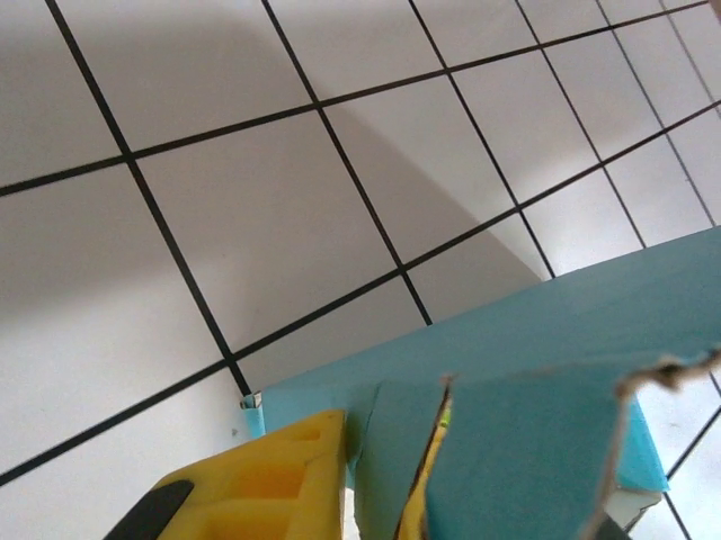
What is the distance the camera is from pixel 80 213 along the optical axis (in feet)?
0.599

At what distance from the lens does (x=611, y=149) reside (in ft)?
1.117

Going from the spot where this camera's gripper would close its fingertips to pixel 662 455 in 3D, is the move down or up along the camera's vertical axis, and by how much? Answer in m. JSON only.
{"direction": "down", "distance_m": 0.086}

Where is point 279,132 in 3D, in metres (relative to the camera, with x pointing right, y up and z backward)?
(-0.040, 0.072, -0.228)

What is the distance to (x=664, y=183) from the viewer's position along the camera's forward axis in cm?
35.9

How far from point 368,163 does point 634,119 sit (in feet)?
0.847

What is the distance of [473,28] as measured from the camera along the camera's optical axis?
1.004 ft

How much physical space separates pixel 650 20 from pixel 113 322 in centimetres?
50.2

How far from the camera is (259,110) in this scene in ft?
0.742

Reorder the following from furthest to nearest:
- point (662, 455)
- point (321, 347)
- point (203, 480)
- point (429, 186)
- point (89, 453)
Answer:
1. point (662, 455)
2. point (429, 186)
3. point (321, 347)
4. point (89, 453)
5. point (203, 480)

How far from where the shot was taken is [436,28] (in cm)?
29.1

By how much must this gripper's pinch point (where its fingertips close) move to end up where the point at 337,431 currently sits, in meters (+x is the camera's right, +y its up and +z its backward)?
(-0.005, 0.005, 0.013)

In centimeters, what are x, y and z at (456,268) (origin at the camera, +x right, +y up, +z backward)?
(5.6, 0.2, -25.5)

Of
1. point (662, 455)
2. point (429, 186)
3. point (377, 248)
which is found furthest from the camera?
point (662, 455)

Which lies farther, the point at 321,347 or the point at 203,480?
the point at 321,347

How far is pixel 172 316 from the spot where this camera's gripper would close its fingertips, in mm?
125

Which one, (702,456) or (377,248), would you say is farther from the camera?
(702,456)

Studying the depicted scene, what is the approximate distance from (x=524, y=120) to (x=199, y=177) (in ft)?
0.727

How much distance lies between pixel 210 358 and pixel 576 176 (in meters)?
0.274

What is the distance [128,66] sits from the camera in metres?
0.204

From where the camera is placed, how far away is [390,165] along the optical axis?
0.252 m

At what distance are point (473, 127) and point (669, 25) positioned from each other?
0.297 m

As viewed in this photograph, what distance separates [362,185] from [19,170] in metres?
0.152

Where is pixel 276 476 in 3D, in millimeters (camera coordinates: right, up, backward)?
(-13, -32, -70)

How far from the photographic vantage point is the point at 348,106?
0.817 feet

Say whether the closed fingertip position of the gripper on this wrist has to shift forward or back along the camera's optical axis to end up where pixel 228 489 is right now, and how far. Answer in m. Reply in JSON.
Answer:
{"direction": "back", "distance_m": 0.031}

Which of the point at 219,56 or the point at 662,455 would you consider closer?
the point at 219,56
